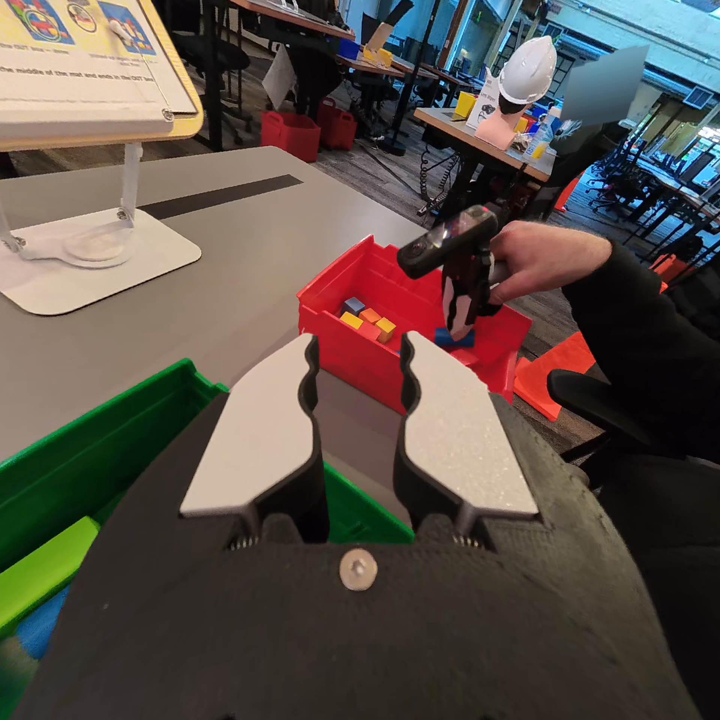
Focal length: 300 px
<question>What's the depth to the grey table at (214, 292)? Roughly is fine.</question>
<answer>44 cm.</answer>
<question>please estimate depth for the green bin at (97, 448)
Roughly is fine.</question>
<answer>21 cm.</answer>
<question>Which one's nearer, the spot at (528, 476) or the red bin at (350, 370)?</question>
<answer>The spot at (528, 476).</answer>
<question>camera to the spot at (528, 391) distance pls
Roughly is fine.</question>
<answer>157 cm.</answer>
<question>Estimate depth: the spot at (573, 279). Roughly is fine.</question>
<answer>34 cm.</answer>
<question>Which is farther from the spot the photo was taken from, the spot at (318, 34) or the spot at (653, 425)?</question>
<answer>The spot at (318, 34).</answer>
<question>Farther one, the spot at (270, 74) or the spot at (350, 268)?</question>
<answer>The spot at (270, 74).</answer>
